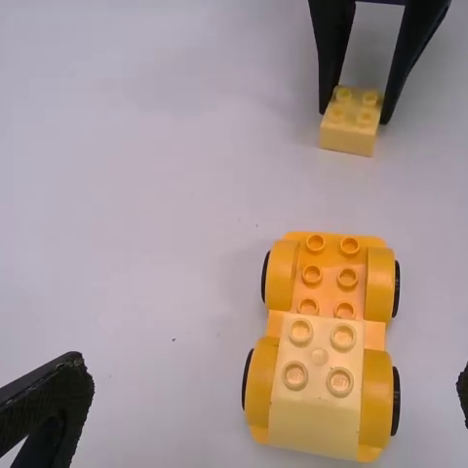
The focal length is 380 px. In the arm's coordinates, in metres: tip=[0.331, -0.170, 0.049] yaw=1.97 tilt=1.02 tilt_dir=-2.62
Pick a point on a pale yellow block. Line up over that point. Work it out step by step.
Pale yellow block: at (317, 423)
Spot straight below the gripper: (299, 402)
Error right in the image ~ 0.006 m
Error up in the image ~ -0.007 m
Image right, in the arm's axes = (cos(yaw), sin(yaw)) = (cos(1.97), sin(1.97)) = (-0.389, 0.921)
Image up, in the arm's axes = (-sin(yaw), cos(yaw)) = (-0.921, -0.389)
Move = error right * image right + error up * image up = 0.006 * (-0.389, 0.921) + (-0.007) * (-0.921, -0.389) = (0.004, 0.008) m
New position = tip + move = (0.331, -0.170) + (0.004, 0.008) = (0.335, -0.162) m
Length of the move = sqrt(0.004**2 + 0.008**2) = 0.009 m
Lined up to begin with (within 0.02 m)? 0.009 < 0.02, so yes
